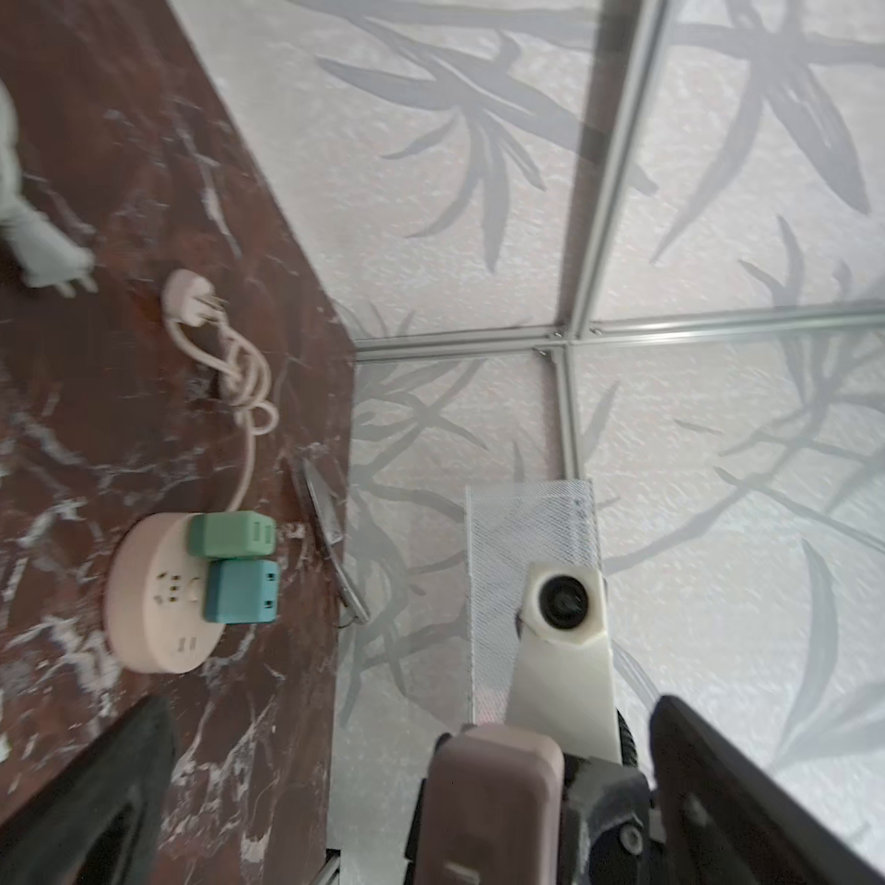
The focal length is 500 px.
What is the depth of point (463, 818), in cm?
10.0
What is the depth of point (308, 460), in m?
0.606
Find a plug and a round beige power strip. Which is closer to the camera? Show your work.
Plug: at (57, 262), depth ≈ 25.3 cm
Round beige power strip: at (164, 637), depth ≈ 31.5 cm
Depths: 25.3 < 31.5
Closer to the camera: plug
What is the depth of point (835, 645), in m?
0.672
